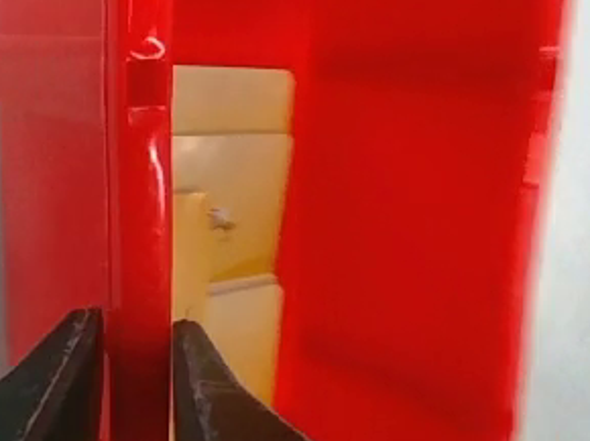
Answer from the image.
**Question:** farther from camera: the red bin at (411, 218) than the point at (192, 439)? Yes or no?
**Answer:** Yes.

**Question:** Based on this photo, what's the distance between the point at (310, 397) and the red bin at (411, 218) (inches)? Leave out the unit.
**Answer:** 2.8

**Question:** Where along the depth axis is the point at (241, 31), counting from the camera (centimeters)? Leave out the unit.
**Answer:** 22.8

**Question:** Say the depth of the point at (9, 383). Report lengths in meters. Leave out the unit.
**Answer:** 0.101

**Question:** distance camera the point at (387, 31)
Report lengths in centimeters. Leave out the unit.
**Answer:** 22.2

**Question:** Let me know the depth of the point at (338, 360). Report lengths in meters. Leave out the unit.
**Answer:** 0.252

